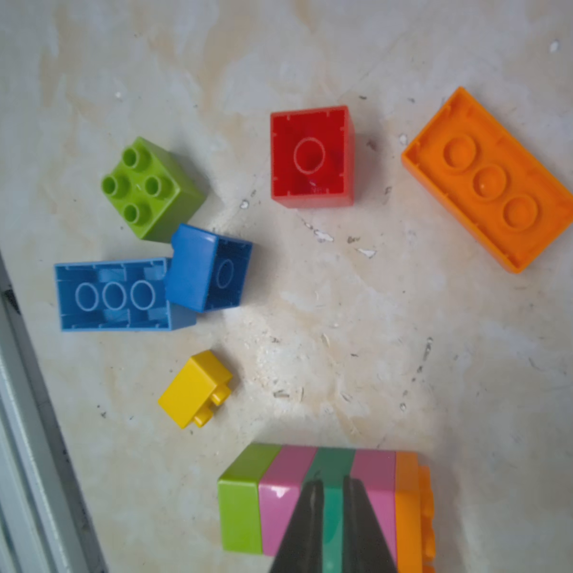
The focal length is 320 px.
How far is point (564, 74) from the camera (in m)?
0.128
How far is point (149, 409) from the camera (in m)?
0.184
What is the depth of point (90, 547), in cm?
21.3
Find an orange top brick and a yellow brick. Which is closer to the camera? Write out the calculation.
Orange top brick: at (467, 160), depth: about 13.0 cm
Yellow brick: at (199, 387), depth: about 15.8 cm
Compare the depths: 13.0 < 15.8
Answer: orange top brick
